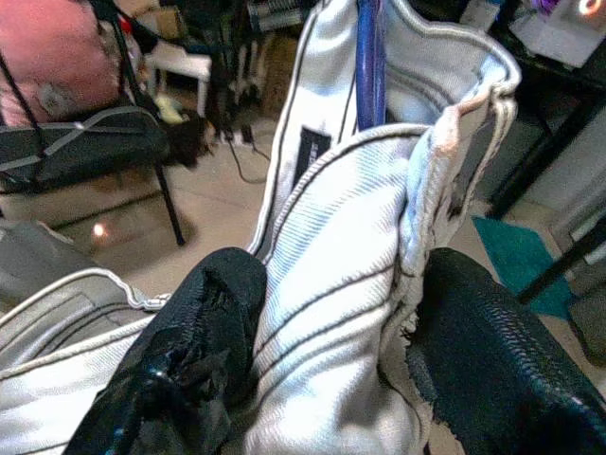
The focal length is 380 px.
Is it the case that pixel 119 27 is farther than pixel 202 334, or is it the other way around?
pixel 119 27

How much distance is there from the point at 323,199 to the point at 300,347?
3.0 cm

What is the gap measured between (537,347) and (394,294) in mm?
25

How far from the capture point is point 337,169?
7.6 centimetres

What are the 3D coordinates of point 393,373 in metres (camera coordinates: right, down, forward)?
(0.019, 0.031, 0.078)

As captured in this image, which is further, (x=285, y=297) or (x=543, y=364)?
(x=285, y=297)

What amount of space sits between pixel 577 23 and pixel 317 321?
1.255 m

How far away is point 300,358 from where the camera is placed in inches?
2.93

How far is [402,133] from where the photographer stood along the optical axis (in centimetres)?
6.9

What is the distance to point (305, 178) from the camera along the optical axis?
0.079m

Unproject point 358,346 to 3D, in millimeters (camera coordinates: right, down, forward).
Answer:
(11, 23, 73)

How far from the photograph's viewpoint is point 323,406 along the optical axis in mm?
73

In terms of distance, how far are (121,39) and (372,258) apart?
1075mm

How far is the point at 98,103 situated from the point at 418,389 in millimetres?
1036

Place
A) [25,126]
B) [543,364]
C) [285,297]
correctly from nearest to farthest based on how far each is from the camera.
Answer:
[543,364], [285,297], [25,126]

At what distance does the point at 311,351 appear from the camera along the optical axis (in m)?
0.074

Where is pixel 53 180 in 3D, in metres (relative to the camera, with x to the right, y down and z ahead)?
(-0.530, -0.093, 0.810)

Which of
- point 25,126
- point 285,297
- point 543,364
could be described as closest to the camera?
point 543,364

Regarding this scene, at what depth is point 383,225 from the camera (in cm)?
7.3

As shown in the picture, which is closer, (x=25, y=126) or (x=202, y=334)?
(x=202, y=334)

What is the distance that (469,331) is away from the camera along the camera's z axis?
0.226ft

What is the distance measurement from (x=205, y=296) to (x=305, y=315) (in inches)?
0.78

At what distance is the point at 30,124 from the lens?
869 millimetres
